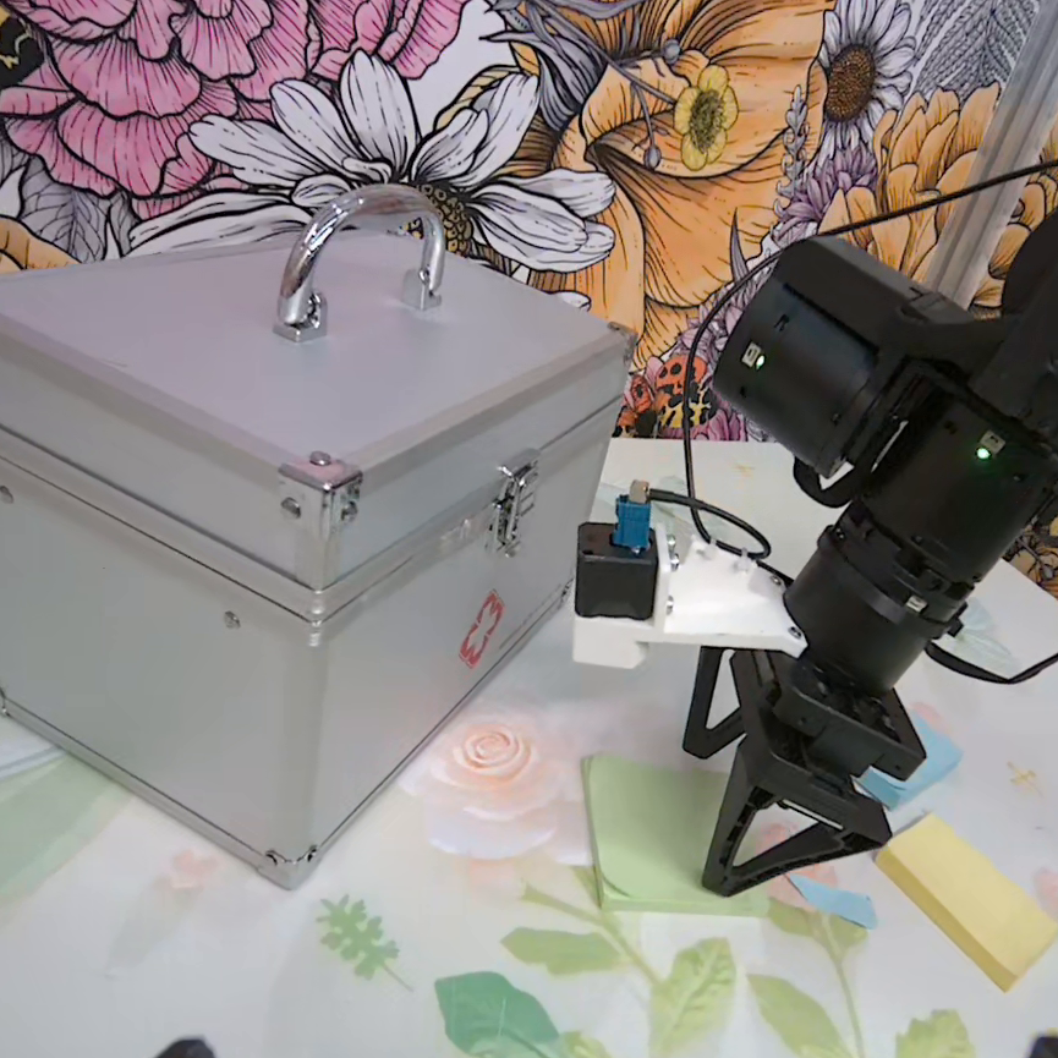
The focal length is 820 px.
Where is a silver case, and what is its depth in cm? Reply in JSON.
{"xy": [225, 637], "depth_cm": 26.2}
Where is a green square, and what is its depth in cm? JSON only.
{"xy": [648, 806], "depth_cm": 39.5}
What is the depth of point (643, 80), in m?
0.595
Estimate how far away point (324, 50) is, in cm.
48.8
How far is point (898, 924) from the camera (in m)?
0.384
